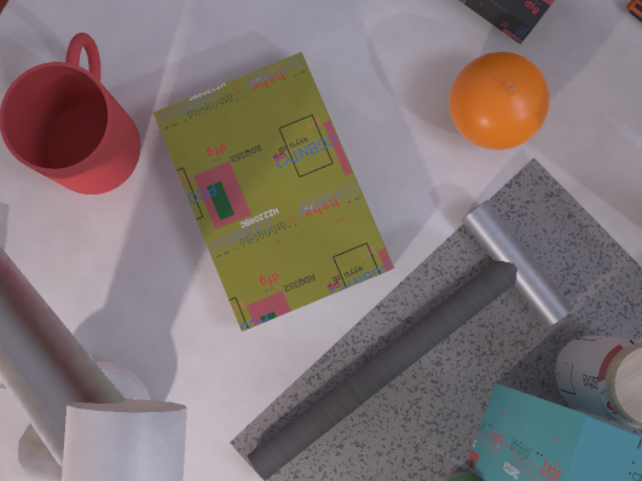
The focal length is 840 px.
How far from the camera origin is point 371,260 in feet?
2.218

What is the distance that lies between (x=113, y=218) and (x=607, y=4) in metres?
0.460

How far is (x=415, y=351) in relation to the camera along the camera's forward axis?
0.678 metres

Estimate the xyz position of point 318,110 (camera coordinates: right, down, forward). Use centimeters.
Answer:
(-0.2, -10.6, 68.6)

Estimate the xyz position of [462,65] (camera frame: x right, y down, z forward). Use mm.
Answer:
(121, -149, 725)

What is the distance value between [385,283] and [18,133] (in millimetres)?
316

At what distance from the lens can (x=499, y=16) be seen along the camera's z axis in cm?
70.6

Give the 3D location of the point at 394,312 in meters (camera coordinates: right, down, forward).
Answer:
(0.061, 0.060, 0.705)

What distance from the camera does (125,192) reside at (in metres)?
0.709

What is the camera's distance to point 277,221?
677mm

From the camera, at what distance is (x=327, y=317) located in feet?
2.309

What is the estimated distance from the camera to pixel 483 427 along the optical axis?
0.687 metres

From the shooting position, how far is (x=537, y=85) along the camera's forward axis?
2.155ft

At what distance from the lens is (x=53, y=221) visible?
27.77 inches
